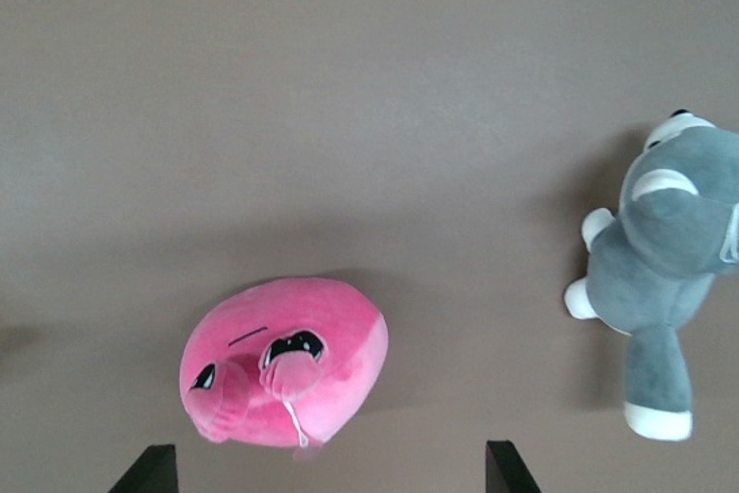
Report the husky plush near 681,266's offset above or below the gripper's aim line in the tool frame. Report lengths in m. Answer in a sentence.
You need 0.027 m up.

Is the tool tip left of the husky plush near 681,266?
yes

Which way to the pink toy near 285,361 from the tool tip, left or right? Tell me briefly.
Left, that's it.

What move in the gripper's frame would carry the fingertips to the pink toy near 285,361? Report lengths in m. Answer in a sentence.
Move the gripper 0.042 m left, 0.030 m down and 0.188 m forward.

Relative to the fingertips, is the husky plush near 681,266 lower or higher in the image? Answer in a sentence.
In the image, the husky plush near 681,266 appears higher than the fingertips.

